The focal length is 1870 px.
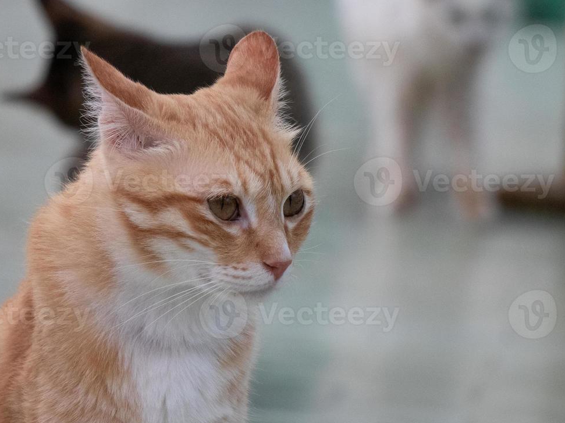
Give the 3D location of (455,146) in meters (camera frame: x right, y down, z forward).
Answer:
(0.62, -0.24, 6.72)

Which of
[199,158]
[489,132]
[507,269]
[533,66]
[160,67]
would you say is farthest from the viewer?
[533,66]

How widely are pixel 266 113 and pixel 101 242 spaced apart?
1.01ft

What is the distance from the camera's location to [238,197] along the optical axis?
209cm

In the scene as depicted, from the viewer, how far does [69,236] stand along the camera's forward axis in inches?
86.7

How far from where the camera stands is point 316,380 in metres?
4.18

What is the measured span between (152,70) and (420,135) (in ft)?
10.3

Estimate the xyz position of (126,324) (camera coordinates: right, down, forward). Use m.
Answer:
(-0.18, 0.13, 2.18)

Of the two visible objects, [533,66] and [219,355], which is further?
[533,66]

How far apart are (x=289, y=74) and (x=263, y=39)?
2085 mm

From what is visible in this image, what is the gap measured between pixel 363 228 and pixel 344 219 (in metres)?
0.13

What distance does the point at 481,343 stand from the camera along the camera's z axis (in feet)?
15.2

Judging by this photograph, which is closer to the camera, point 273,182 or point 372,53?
point 273,182

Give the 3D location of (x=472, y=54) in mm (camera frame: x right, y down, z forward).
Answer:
(668, -553, 6562)

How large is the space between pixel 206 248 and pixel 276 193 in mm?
122

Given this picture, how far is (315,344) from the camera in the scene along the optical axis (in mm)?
4558

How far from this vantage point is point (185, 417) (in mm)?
2172

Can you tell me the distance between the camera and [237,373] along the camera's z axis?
7.57 feet

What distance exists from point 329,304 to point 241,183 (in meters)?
2.85

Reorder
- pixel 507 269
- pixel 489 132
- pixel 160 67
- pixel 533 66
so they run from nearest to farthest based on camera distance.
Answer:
pixel 160 67
pixel 507 269
pixel 489 132
pixel 533 66

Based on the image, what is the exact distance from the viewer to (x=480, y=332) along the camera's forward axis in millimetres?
4769

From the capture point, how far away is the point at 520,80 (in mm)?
11081

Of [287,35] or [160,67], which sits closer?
[160,67]
